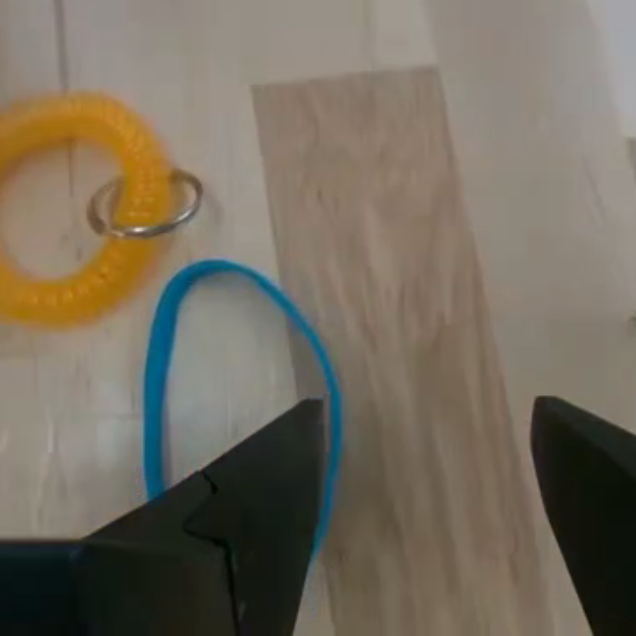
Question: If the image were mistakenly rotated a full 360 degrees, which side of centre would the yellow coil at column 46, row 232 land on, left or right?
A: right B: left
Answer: B

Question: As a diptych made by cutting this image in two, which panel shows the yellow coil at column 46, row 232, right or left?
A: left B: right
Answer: A

